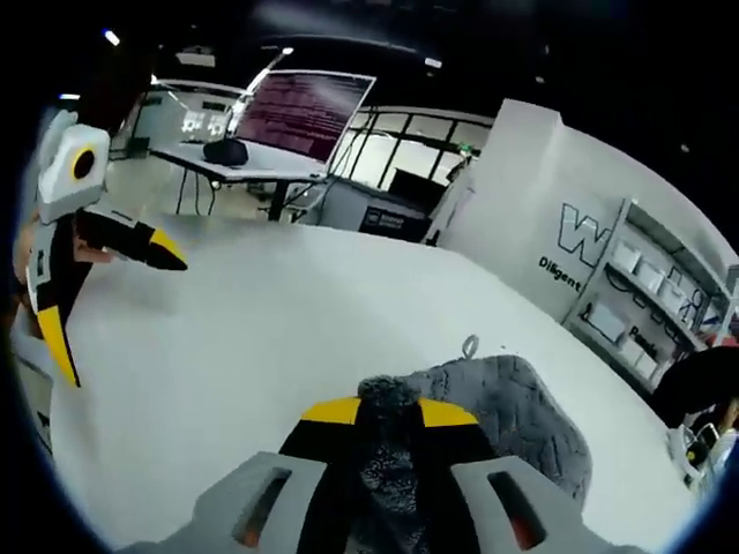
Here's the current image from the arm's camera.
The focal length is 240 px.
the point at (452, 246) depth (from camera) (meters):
2.68
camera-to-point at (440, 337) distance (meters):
0.35
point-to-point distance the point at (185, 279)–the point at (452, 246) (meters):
2.70
